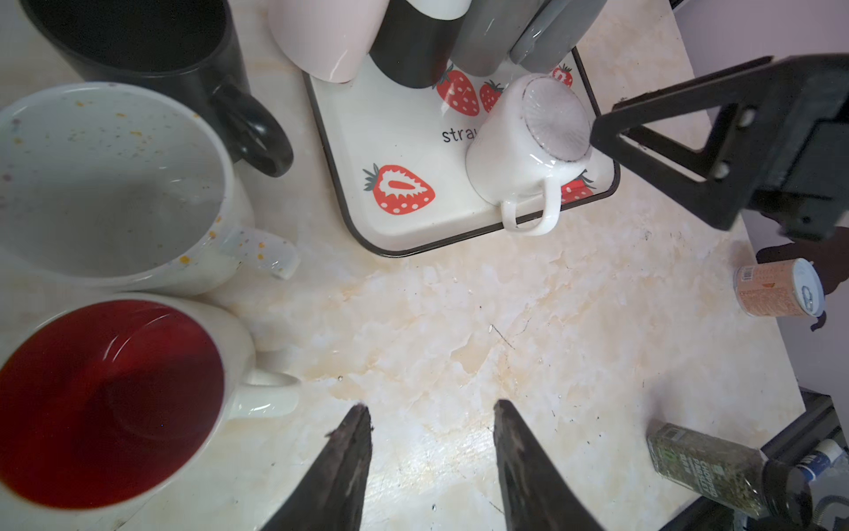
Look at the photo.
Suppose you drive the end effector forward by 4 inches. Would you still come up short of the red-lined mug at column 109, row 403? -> no
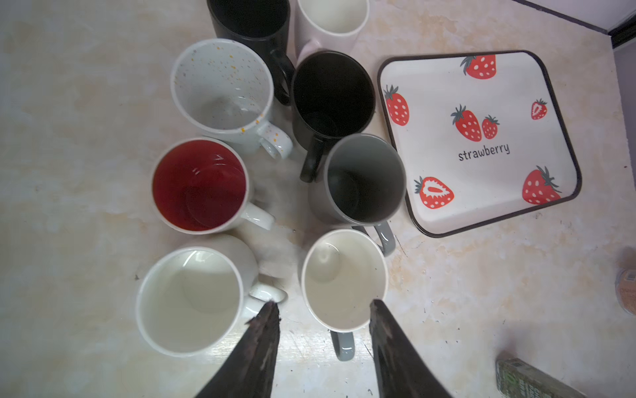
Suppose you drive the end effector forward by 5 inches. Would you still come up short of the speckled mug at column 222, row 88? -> yes
